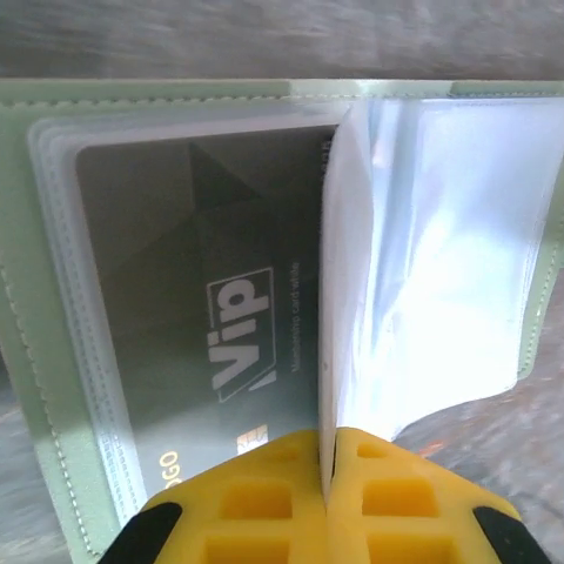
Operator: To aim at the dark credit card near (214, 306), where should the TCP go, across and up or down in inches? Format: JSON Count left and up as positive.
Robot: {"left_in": 1, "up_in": 1}
